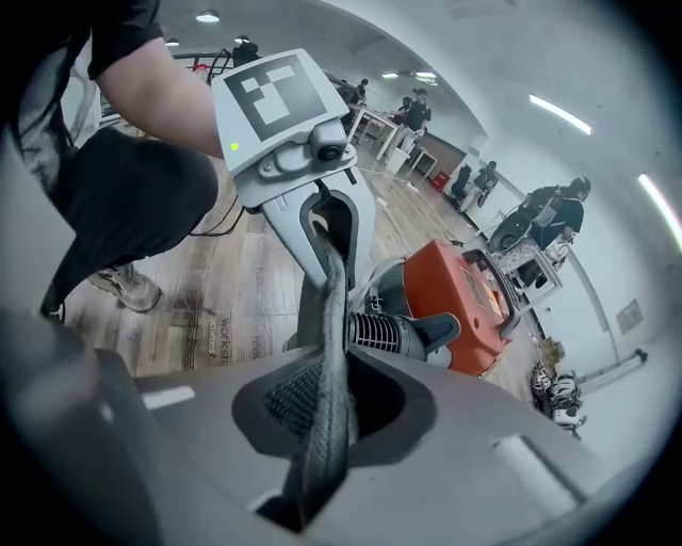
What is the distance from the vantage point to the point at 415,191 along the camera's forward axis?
2.32m

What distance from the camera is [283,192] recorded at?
11.7cm

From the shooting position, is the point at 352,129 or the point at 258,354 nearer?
the point at 258,354

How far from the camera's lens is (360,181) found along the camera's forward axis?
135mm

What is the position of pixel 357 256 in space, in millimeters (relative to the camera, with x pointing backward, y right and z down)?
(-146, 14, -11)

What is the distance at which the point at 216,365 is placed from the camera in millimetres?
326

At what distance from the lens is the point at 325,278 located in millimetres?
138

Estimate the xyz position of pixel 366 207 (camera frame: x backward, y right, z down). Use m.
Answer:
(-0.139, 0.022, -0.055)

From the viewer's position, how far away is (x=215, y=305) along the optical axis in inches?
16.15

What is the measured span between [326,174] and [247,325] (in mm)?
473

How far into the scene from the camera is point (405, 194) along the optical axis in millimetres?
1921

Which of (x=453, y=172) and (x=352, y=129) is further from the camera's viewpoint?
(x=453, y=172)

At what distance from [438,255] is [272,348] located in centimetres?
47.2

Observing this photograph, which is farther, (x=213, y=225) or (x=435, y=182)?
(x=435, y=182)

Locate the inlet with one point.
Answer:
[388,327]

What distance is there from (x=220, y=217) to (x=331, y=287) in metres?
0.73

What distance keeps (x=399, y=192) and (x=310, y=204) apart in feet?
6.81

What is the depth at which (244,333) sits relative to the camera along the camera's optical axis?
0.41 meters
